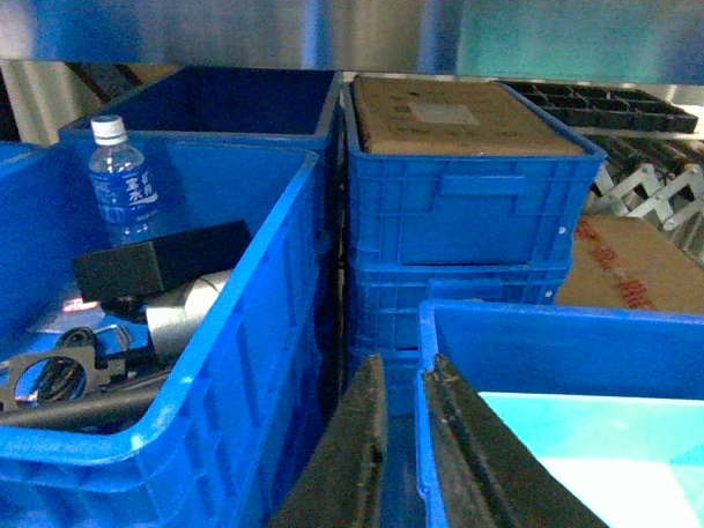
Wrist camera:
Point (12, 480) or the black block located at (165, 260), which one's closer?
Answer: Going with point (12, 480).
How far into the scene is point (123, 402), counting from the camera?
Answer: Close to 377mm.
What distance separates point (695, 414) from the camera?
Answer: 503mm or so.
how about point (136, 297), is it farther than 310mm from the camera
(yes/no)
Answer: Yes
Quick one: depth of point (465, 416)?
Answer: Looks like 78mm.
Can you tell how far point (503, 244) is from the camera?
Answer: 640mm from the camera.
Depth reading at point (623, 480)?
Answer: Somewhere near 525mm.
